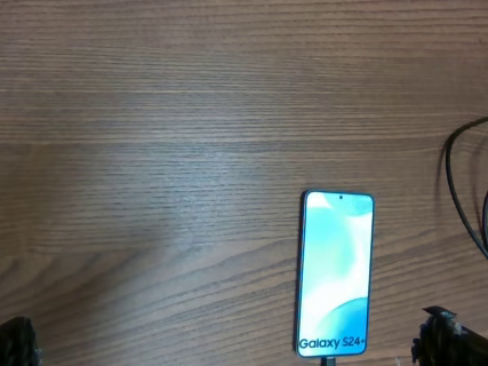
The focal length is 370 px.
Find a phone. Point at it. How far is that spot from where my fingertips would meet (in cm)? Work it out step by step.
Where the fingertips would meet: at (213, 338), depth ≈ 9.5 cm
Phone: at (336, 233), depth ≈ 35.3 cm
Forward = object depth - fingertip depth = 35.3 - 9.5 = 25.8 cm
Right of the fingertips ≈ 11.5 cm
Down from the fingertips ≈ -0.8 cm
Straight-line distance = √(forward² + right² + down²) = √(25.8² + 11.5² + (-0.8)²) = 28.3 cm
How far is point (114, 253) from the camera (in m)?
0.31
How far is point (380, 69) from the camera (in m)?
0.37
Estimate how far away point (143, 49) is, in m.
0.31
